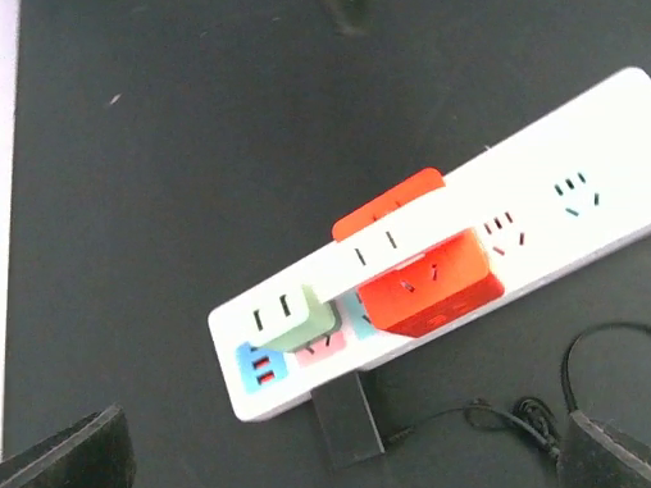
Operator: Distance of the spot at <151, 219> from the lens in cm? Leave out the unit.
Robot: 44.0
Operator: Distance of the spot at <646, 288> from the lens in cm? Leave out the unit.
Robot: 25.8
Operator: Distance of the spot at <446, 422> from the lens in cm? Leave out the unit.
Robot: 28.6
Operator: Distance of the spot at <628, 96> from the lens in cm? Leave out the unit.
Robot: 26.0
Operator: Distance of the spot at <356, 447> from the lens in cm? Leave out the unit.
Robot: 27.9
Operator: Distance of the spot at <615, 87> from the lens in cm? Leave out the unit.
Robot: 26.4
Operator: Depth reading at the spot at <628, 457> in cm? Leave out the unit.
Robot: 7.5
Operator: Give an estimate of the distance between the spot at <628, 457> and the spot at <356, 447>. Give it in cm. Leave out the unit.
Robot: 22.2
